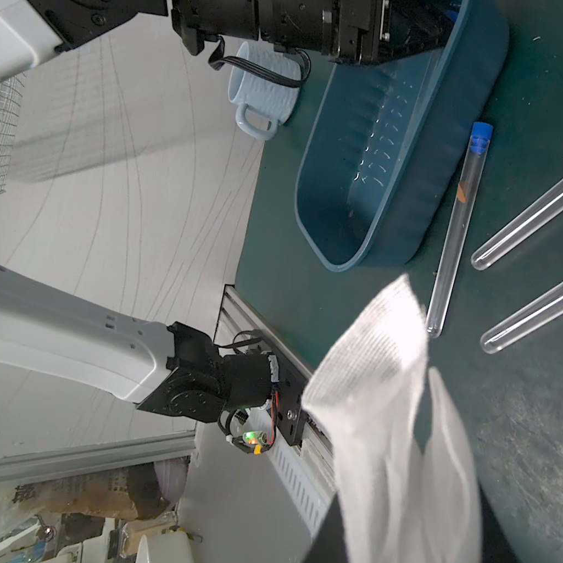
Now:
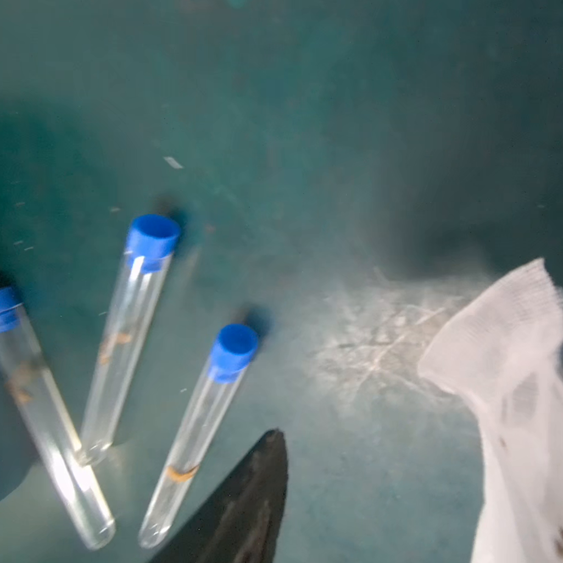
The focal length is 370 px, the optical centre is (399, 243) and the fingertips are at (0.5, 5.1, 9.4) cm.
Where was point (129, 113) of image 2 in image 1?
out of view
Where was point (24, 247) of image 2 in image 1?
[525, 102]
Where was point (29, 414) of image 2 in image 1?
[458, 212]
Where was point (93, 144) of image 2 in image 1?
out of view
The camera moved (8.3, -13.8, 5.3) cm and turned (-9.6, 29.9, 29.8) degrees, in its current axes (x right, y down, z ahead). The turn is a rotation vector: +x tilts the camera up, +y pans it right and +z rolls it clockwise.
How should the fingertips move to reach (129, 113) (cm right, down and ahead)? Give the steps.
In image 1: out of view, so can't triangulate
Depth by eye ≈ 14.9 cm
Right of the camera ≈ -11.0 cm
Down from the camera ≈ -4.9 cm
Offset = (right, down, depth) - fingertips = (-11.0, -4.9, 14.9) - (0.5, 5.1, 9.4) = (-11.5, -10.0, 5.5) cm
Would the fingertips close on that exact spot? no
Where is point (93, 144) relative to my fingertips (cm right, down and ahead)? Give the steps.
In image 1: out of view, so can't triangulate
Depth by eye ≈ 15.9 cm
Right of the camera ≈ -13.3 cm
Down from the camera ≈ -4.0 cm
Offset = (right, down, depth) - fingertips = (-13.3, -4.0, 15.9) - (0.5, 5.1, 9.4) = (-13.8, -9.1, 6.5) cm
Would the fingertips close on that exact spot? no
